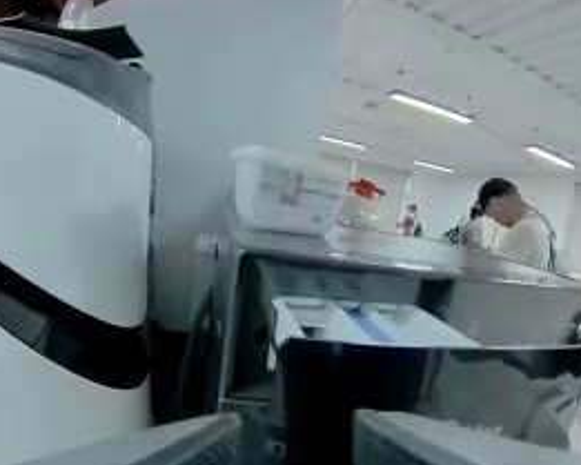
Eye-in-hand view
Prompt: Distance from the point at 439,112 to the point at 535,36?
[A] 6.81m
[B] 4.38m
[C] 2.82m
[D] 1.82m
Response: [D] 1.82m

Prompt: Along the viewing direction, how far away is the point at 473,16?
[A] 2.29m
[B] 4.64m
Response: [A] 2.29m

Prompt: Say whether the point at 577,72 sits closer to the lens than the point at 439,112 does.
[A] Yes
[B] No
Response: [A] Yes

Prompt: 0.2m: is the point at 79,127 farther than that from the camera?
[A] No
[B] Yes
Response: [B] Yes

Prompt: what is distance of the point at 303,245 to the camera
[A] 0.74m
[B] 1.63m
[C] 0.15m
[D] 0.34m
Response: [D] 0.34m

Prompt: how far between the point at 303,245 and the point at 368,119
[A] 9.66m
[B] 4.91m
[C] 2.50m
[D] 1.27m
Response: [B] 4.91m

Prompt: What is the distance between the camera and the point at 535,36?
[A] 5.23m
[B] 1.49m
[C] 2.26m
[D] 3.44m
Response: [C] 2.26m

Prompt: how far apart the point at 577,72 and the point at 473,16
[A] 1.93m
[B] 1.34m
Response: [B] 1.34m

